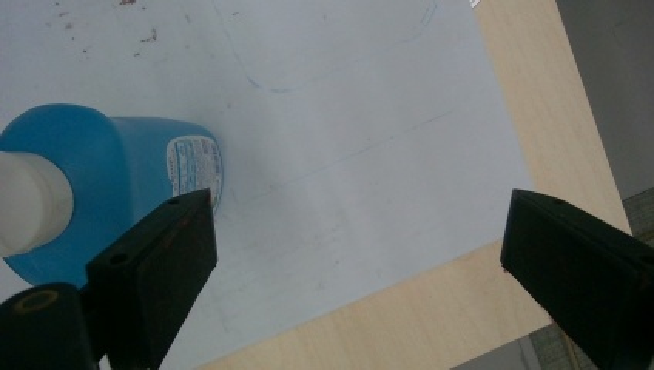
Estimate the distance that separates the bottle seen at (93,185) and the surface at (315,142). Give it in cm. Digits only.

19.1

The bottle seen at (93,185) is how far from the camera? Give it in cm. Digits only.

12.3

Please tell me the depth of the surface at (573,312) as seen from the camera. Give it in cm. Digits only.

7.5

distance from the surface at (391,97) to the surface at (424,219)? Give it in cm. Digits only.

11.4

